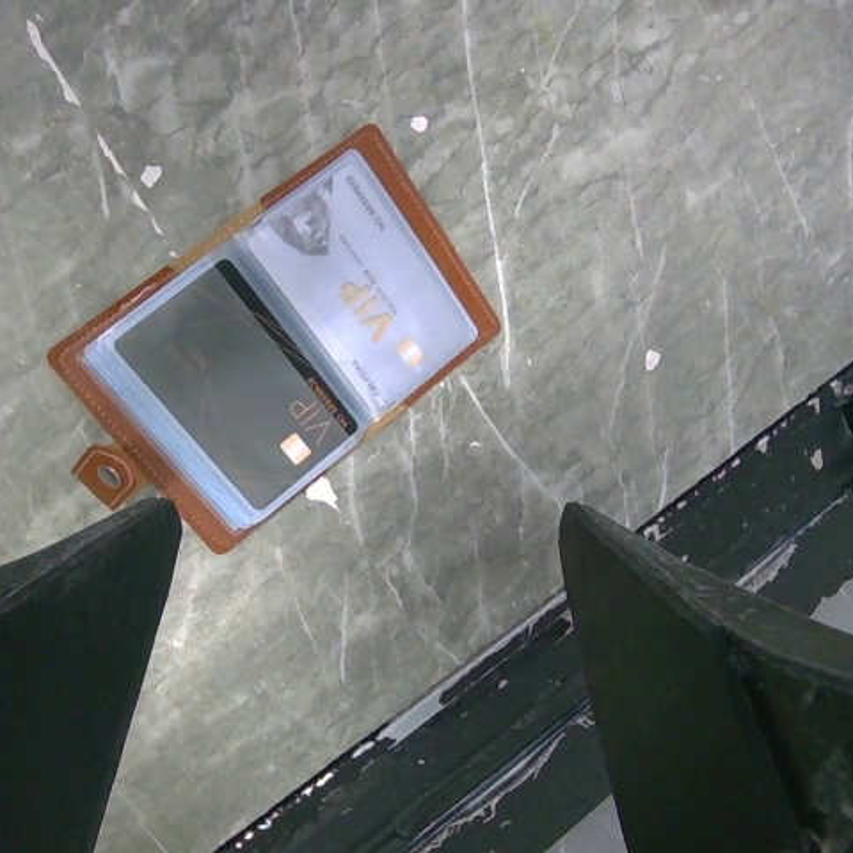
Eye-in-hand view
the dark VIP credit card near (212, 354) lateral offset from jaws	7.2 centimeters to the left
the pale grey VIP card near (338, 249) lateral displacement from the gripper axis	2.6 centimeters to the left
the dark VIP credit card near (212, 354) ahead of fingertips along the gripper's pointing direction	11.1 centimeters
remaining stroke from the fingertips to the pale grey VIP card near (338, 249)	15.3 centimeters
